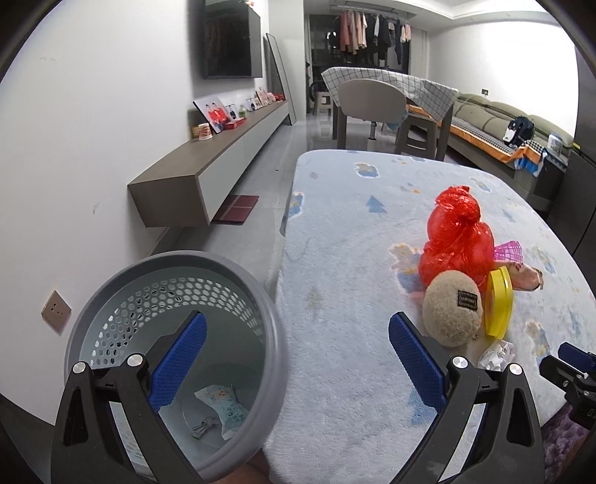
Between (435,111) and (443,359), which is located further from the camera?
(435,111)

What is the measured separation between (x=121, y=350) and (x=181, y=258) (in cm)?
17.5

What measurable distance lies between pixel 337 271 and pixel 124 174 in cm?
84.2

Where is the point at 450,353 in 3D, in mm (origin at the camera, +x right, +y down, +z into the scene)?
(149, 102, 171)

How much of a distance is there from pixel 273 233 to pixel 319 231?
735 mm

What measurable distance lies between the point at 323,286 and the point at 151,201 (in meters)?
0.770

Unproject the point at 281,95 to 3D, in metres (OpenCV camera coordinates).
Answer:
(-0.211, -1.946, 2.422)

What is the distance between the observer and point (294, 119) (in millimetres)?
3086

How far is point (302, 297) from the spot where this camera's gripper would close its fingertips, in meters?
0.105

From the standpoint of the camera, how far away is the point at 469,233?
0.200 m

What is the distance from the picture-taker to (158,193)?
0.686 meters

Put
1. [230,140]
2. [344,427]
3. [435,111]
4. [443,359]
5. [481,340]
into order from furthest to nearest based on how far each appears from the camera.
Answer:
[435,111], [230,140], [481,340], [344,427], [443,359]

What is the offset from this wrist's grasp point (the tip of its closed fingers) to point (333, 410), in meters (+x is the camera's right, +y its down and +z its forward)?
(0.028, 0.092, 0.016)

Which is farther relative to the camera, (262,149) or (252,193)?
(262,149)

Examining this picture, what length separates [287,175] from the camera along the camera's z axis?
1.520 metres

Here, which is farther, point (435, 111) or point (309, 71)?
point (309, 71)

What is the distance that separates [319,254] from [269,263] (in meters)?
0.635

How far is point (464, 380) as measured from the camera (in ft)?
0.176

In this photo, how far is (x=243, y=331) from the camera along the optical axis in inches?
11.93

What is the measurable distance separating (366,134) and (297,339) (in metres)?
3.064

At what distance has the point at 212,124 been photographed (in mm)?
1056

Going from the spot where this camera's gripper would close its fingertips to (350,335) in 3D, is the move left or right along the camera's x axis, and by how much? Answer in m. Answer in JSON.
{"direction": "right", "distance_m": 0.049}

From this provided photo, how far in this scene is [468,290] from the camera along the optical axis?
0.554ft

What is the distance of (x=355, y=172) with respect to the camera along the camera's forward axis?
1.553 ft

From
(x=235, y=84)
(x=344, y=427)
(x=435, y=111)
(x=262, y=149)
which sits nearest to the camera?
(x=344, y=427)

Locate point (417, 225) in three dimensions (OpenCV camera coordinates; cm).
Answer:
(18.9, -3.9, 32.6)

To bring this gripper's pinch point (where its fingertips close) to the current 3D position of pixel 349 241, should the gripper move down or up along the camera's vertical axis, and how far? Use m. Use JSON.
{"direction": "up", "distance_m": 0.045}
